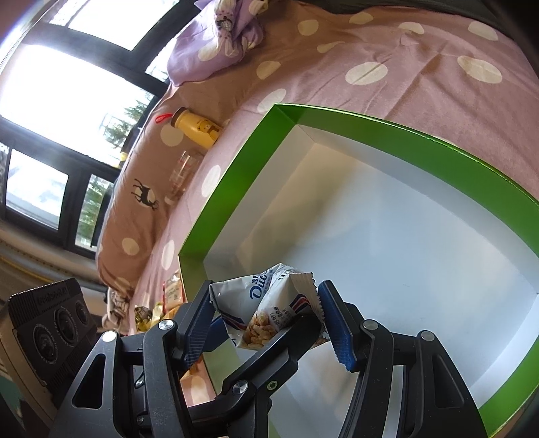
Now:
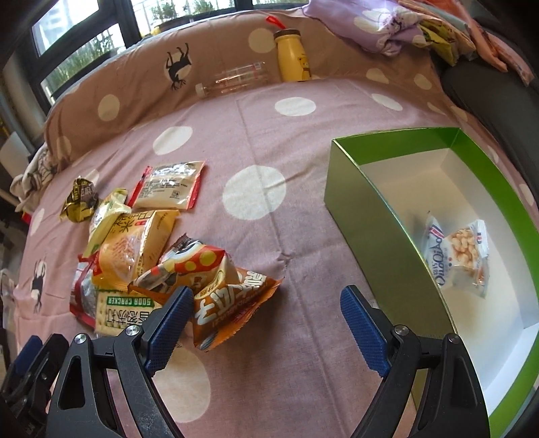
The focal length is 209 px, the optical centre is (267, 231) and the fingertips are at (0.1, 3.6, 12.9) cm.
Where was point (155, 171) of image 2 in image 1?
[167, 283]
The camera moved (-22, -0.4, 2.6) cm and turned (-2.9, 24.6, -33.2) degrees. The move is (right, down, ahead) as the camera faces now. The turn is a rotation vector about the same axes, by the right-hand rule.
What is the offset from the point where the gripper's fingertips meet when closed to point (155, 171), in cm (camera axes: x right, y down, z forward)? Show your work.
In image 1: (167, 283)
Lens distortion: too large to triangulate
Depth ≈ 23.0 cm
Right of the camera ≈ -14.3 cm
Down from the camera ≈ -7.6 cm
From the fingertips = (right, down, depth) - fingertips = (-14.3, -7.6, 23.0) - (0.1, 3.6, 12.9) = (-14.4, -11.2, 10.1) cm
Between the fingers? no
